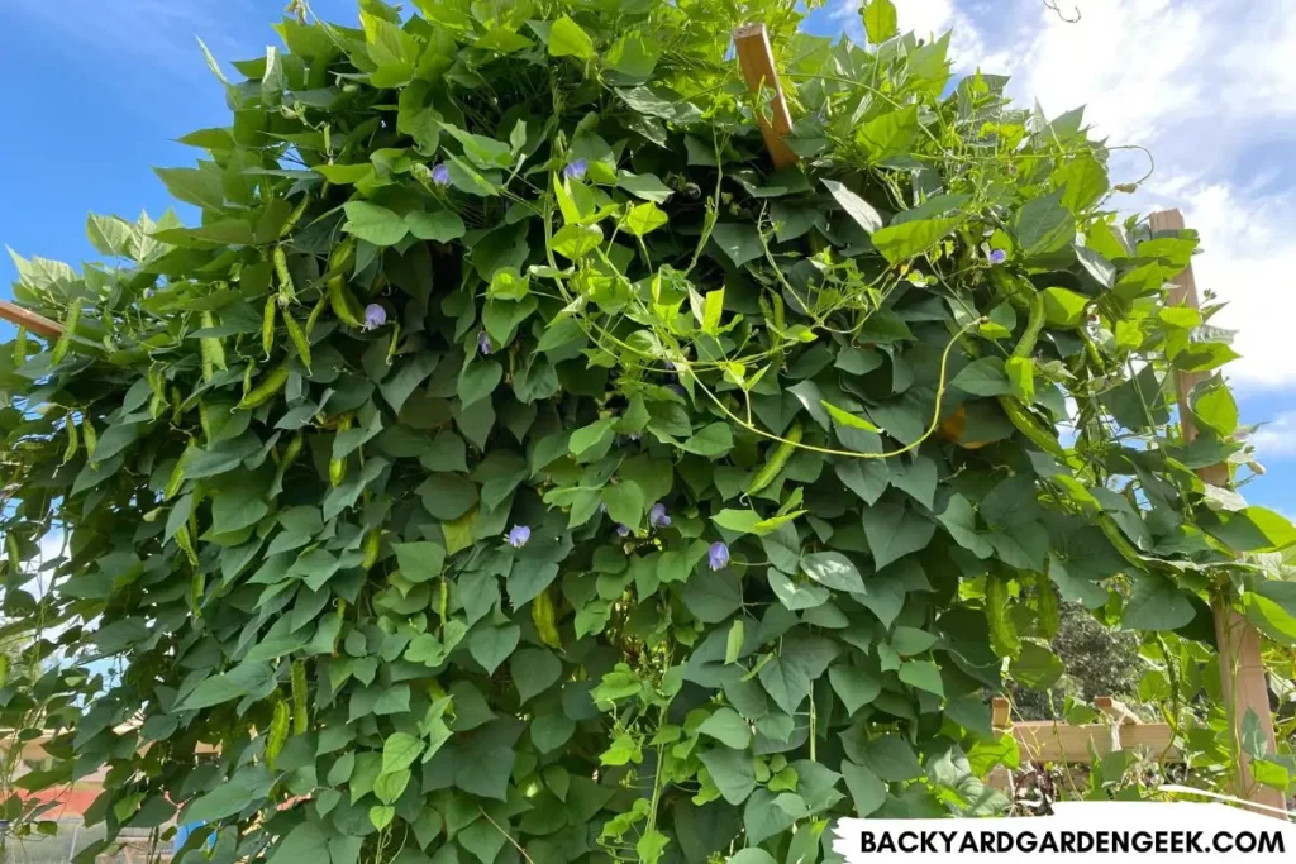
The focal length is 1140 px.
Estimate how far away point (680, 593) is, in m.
2.329
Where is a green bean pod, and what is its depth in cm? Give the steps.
Location: (1001, 616)
Edges: (991, 573), (1008, 655)
Size in the image = √((1008 - 991)² + (655 - 573)²) = 84 px
Physical size ≈ 17.3 cm
Depth = focal length × physical size / size in the image = 1140 × 17.3 / 84 = 234.8 cm
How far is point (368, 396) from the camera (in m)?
2.577
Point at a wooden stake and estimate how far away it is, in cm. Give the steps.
Location: (1228, 619)
Edges: (1166, 210), (1263, 811)
Size in the image = √((1263 - 1166)² + (811 - 210)²) = 609 px
Physical size ≈ 128.4 cm
Depth = focal length × physical size / size in the image = 1140 × 128.4 / 609 = 240.4 cm
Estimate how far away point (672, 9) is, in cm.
253.7
